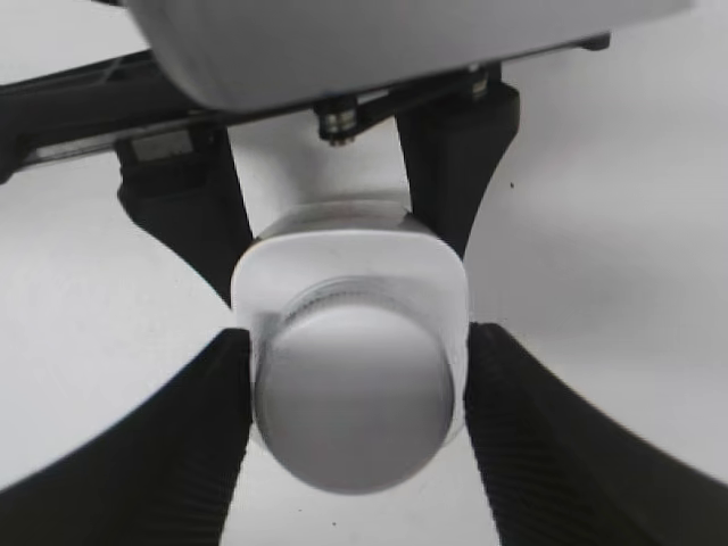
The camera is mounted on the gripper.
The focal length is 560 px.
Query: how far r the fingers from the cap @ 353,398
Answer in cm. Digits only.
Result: 1.6
